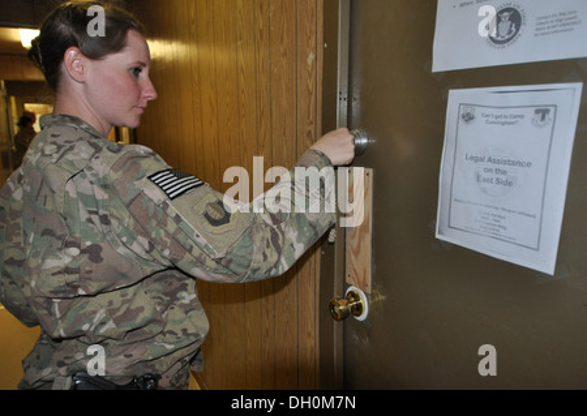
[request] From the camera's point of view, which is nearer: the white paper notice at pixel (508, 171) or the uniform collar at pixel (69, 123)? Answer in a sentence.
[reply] Of the two, the white paper notice at pixel (508, 171) and the uniform collar at pixel (69, 123), the one nearest the camera is the white paper notice.
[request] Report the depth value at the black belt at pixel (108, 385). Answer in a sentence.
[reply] The distance between the lens and the black belt at pixel (108, 385) is 1057 millimeters.
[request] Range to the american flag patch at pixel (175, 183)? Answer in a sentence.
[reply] In this image, the depth of the american flag patch at pixel (175, 183) is roughly 951 millimeters.
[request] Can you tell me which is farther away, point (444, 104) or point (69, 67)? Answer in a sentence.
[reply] Of the two, point (444, 104) and point (69, 67), the farther is point (69, 67).
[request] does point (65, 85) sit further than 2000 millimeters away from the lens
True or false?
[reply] False.
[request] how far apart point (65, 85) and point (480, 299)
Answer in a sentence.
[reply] The Euclidean distance from point (65, 85) to point (480, 299) measures 879 millimeters.
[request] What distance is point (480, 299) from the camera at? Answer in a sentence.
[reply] The distance from the camera to point (480, 299) comes out to 894 millimeters.
